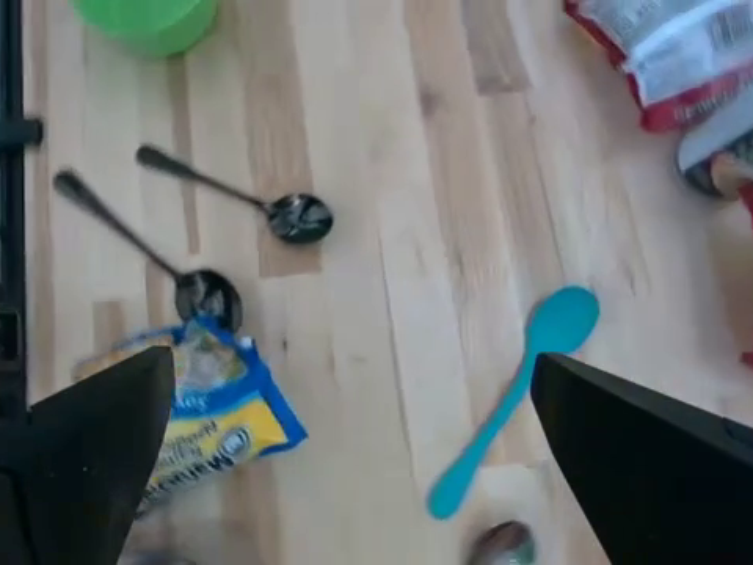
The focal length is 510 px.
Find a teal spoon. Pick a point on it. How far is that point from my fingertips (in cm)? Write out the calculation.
Where the fingertips would meet: pixel (359, 372), depth ≈ 10.9 cm
Teal spoon: pixel (565, 314), depth ≈ 33.5 cm
Ahead = object depth − fingertip depth = 33.5 − 10.9 = 22.6 cm
Right of the fingertips ≈ 15.8 cm
Down from the fingertips ≈ 0.1 cm
Straight-line distance = √(ahead² + right² + down²) = √(22.6² + 15.8² + 0.1²) = 27.6 cm
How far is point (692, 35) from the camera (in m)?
0.33
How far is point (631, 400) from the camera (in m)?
0.08
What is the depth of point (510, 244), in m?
0.36
